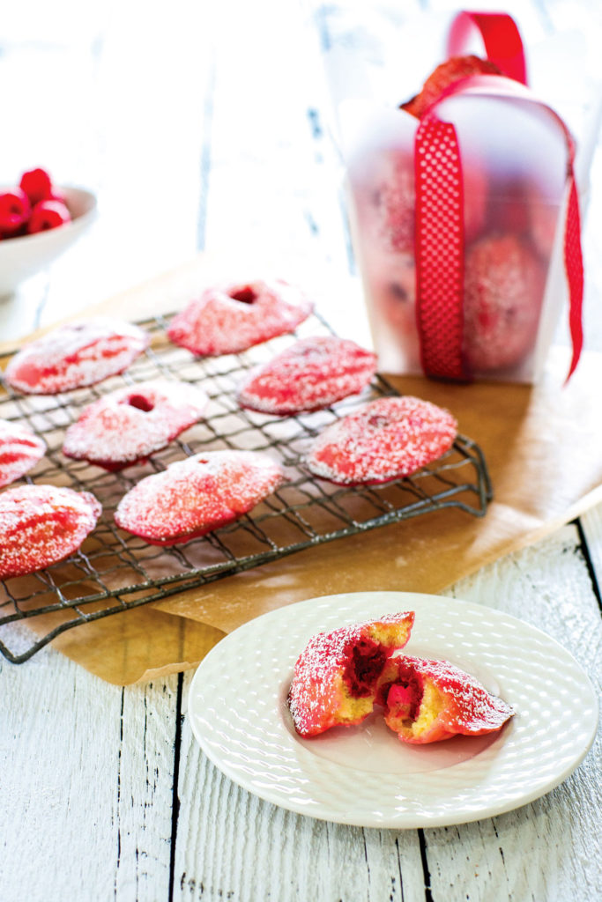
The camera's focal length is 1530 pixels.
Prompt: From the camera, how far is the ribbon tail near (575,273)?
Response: 81.4 centimeters, roughly.

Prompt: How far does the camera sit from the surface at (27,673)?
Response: 70.8 centimeters, roughly.

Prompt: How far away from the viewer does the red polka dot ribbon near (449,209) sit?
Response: The red polka dot ribbon near (449,209) sits about 86.3 centimeters away.

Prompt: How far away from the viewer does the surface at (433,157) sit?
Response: Maybe 84.9 centimeters.

